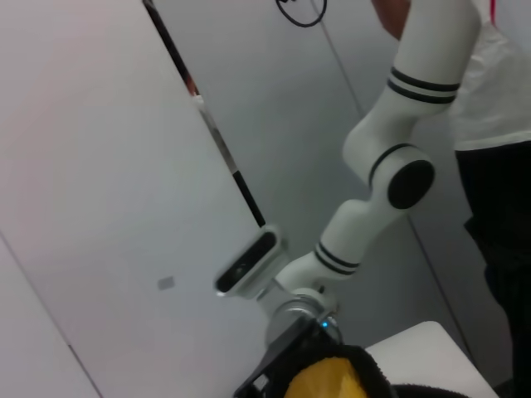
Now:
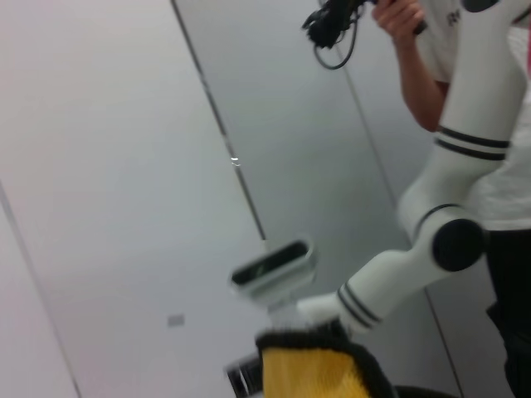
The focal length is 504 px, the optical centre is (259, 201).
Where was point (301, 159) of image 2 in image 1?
[270, 97]
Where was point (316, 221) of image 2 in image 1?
[292, 159]
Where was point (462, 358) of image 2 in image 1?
[445, 269]
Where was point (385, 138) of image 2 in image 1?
[352, 65]
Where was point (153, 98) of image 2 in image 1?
[107, 62]
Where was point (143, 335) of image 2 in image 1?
[137, 301]
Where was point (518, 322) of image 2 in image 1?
[494, 235]
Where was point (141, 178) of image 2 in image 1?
[108, 148]
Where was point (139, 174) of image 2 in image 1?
[106, 144]
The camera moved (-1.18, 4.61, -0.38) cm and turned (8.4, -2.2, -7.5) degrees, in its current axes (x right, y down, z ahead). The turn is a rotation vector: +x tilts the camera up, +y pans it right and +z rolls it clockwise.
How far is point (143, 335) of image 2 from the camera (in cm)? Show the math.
In image 1: (137, 301)
Lens distortion: small
With the camera's turn undone = (137, 301) rotated by (-8.4, 2.2, 7.5) degrees = (136, 363)
Disparity in y = 363 - 335 = 28 px
Pixels from centre = 363 - 201 = 162 px
Depth = (focal length * move down - pixels from centre * move ahead) / disparity = (504 * 4.61 - 162 * (-0.38)) / 28 = (2323.44 - (-61.56)) / 28 = 2385 / 28 = 85.2 cm
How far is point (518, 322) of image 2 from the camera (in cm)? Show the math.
In image 1: (494, 235)
Lens distortion: small
With the camera's turn undone = (494, 235) rotated by (-8.4, 2.2, 7.5) degrees = (513, 345)
Disparity in y = 345 - 322 = 23 px
Pixels from centre = 345 - 201 = 144 px
Depth = (focal length * move down - pixels from centre * move ahead) / disparity = (504 * 4.61 - 144 * (-0.38)) / 23 = (2323.44 - (-54.72)) / 23 = 2378.16 / 23 = 103.4 cm
